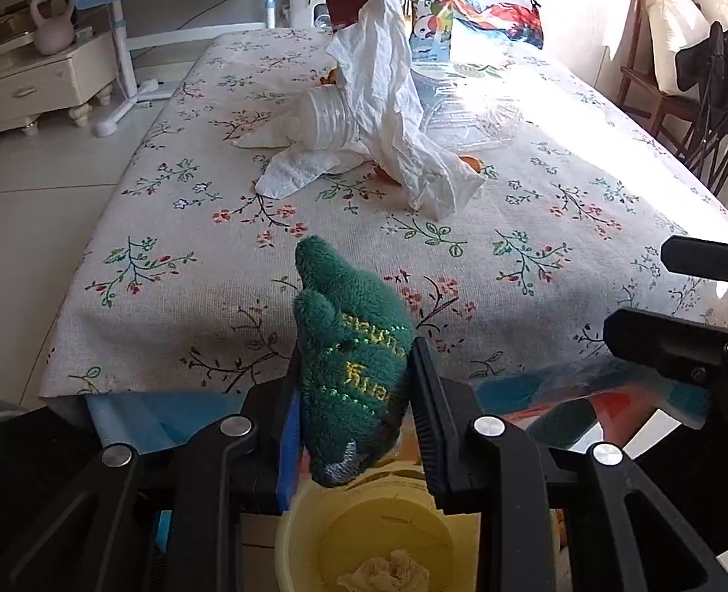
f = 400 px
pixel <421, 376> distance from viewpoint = 10 centimetres.
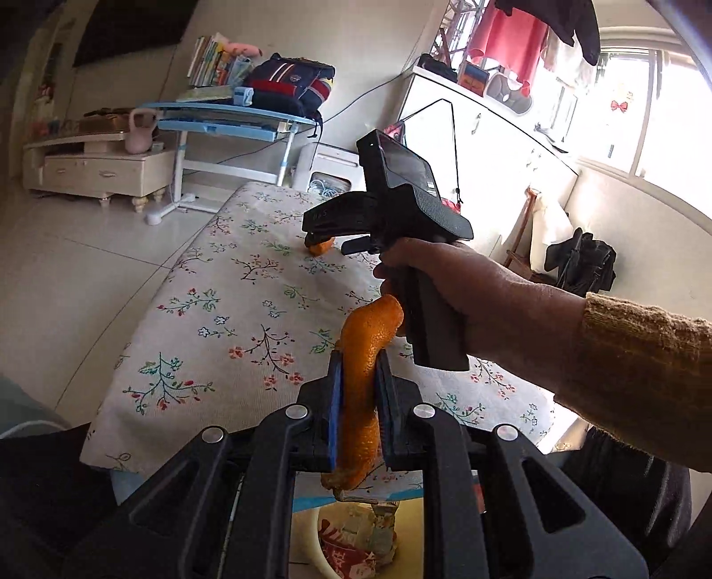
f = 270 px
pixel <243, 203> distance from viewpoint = 40 centimetres.
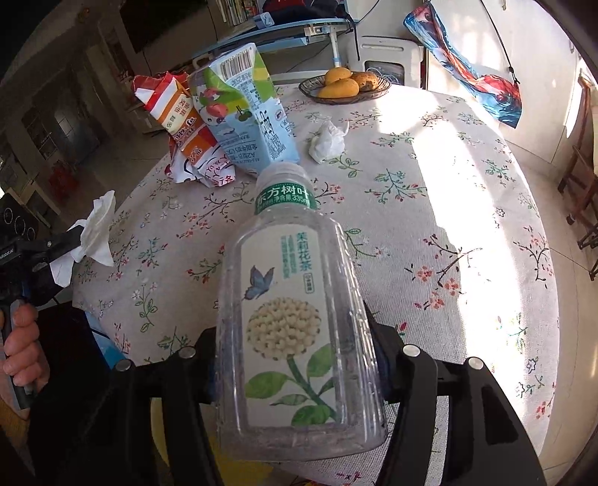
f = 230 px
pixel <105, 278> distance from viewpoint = 18 centimetres.
